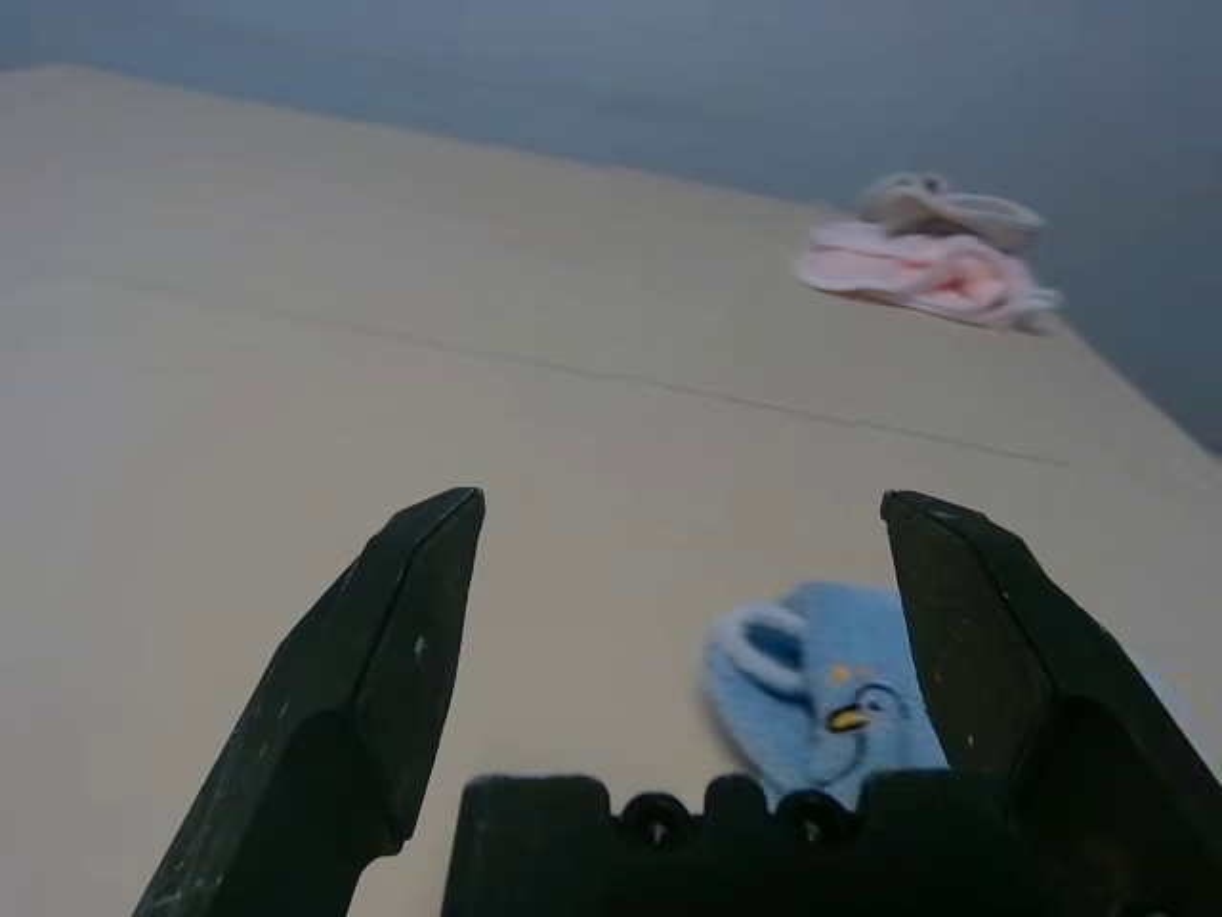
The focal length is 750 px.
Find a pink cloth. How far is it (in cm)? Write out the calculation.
Location: (957, 277)
Endpoints: (815, 245), (1059, 299)
Size in the image = sqrt((1059 - 815)^2 + (299 - 245)^2) = 250 px
Real size ≈ 20.3 cm
Depth = focal length * real size / size in the image = 750 * 20.3 / 250 = 60.9 cm
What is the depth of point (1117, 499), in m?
0.404
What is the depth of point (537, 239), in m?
0.640
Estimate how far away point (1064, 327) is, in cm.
66.7
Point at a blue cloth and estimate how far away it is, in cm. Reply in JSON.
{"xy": [812, 677], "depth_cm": 20.9}
